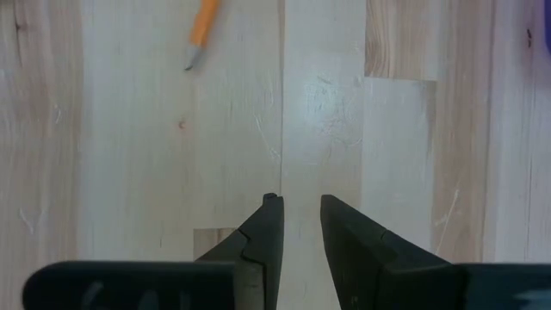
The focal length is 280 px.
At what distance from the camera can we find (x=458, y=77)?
0.157 metres

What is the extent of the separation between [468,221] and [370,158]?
7.3cm

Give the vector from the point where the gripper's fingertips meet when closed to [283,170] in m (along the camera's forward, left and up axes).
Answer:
(0.035, 0.007, 0.011)

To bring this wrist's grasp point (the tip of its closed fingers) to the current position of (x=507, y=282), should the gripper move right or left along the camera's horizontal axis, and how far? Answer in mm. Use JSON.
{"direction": "right", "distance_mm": 19}

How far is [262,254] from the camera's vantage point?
6.1cm

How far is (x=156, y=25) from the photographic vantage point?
13.1 cm

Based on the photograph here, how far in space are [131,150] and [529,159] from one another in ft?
0.734

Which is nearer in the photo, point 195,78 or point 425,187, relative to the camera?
point 195,78

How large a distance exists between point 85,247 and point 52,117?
62mm

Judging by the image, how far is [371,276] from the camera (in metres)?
0.063

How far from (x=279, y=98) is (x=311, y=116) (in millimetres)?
19

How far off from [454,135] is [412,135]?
26 millimetres

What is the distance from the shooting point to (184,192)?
0.449ft

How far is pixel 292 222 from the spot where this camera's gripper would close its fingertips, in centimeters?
4.0

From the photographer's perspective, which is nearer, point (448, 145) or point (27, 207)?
point (27, 207)

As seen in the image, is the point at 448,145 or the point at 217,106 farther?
the point at 448,145

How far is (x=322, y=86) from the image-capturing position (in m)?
0.145

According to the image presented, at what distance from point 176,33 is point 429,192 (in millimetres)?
157

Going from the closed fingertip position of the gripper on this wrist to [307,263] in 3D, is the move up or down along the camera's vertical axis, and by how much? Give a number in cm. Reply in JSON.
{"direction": "down", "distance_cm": 3.8}

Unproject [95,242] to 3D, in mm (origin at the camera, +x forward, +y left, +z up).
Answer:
(132, 86, -41)

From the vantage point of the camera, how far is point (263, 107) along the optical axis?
14.1 cm

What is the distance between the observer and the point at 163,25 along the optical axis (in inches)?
5.19

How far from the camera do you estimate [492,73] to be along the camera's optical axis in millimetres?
160

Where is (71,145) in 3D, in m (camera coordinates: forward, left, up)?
(0.128, 0.095, 0.005)

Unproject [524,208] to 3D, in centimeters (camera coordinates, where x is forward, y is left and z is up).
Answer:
(16.8, -15.0, -3.1)
